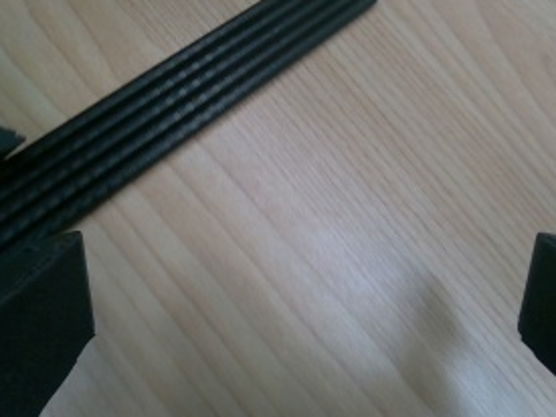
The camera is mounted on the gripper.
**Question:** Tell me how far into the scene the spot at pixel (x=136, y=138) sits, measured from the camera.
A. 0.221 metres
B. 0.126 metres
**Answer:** B

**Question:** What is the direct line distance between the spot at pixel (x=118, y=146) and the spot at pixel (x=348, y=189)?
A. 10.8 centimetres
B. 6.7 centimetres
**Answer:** B

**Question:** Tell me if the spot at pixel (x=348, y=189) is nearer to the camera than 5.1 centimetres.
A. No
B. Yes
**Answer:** A

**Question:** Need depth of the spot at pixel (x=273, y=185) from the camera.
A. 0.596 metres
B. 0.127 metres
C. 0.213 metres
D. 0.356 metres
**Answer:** B

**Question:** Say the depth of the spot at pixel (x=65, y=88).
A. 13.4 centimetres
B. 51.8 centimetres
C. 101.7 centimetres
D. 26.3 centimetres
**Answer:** A

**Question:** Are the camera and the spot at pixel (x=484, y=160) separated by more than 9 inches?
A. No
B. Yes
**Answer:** A

